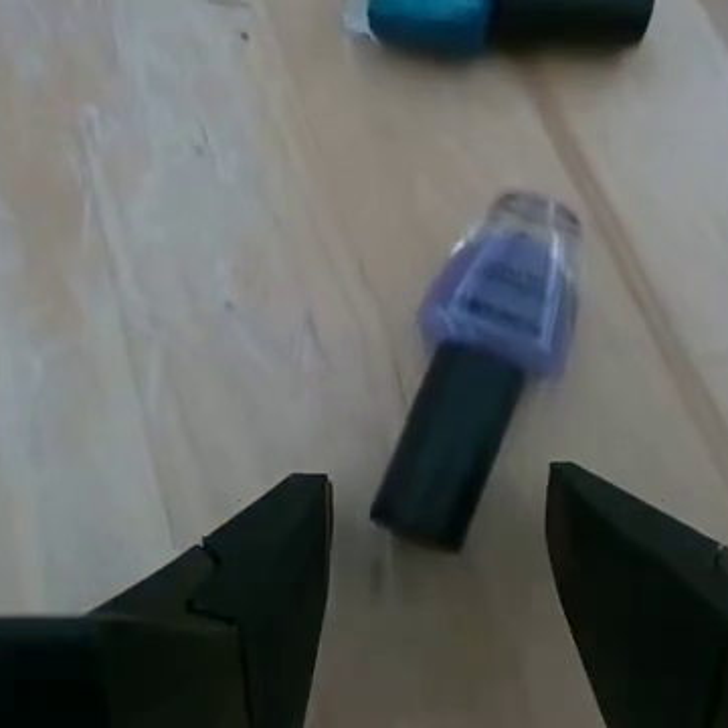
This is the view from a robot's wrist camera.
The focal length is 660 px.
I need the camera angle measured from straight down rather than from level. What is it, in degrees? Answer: Approx. 20 deg.
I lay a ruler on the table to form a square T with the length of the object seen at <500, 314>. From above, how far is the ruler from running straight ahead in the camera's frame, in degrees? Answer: Approx. 62 deg.
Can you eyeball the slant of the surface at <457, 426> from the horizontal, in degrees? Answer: Approx. 17 deg.
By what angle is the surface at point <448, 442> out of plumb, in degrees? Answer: Approx. 74 deg.
